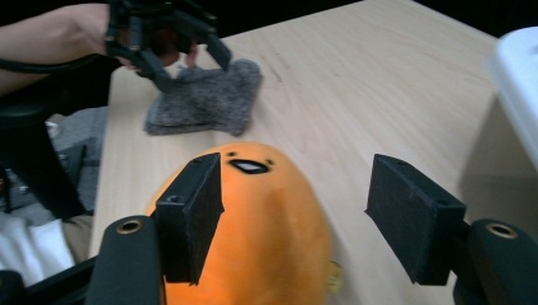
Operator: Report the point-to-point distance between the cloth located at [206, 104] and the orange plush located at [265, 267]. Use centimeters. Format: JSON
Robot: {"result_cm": 24.4}
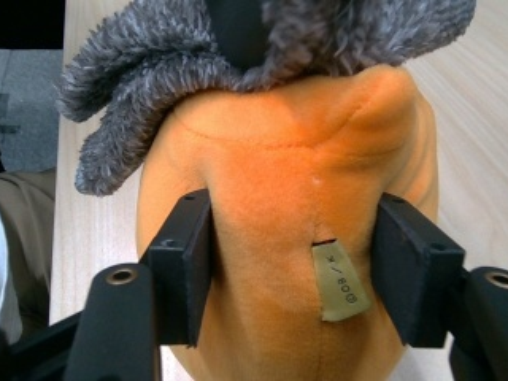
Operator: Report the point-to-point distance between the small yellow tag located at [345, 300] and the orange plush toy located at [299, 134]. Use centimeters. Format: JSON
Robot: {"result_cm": 4.2}
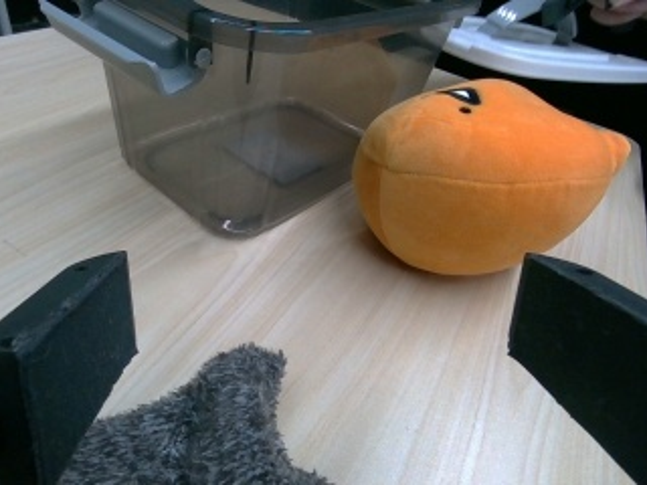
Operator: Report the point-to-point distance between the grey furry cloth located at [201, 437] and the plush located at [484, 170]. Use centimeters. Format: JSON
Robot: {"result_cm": 16.9}
